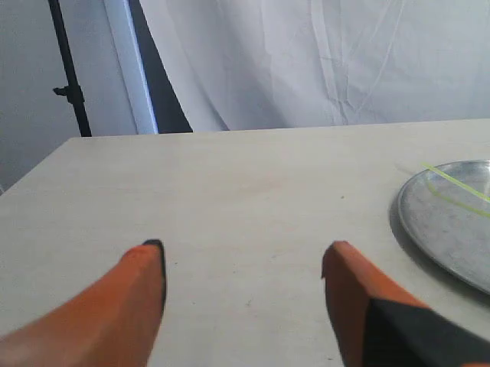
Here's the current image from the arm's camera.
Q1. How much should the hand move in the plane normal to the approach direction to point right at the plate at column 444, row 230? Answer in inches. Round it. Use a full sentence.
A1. To line the gripper up with the plate at column 444, row 230 in its own frame, it should move 8 inches right and 5 inches down.

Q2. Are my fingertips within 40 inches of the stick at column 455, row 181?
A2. Yes.

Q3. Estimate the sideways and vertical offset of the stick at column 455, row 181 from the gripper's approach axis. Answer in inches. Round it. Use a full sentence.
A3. In the end effector's frame, pointing the fingers straight at the stick at column 455, row 181 calls for a shift of 10 inches right and 4 inches down.

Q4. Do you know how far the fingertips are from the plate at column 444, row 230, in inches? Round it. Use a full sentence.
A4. Measured from the fingertips, the plate at column 444, row 230 is 14 inches away.

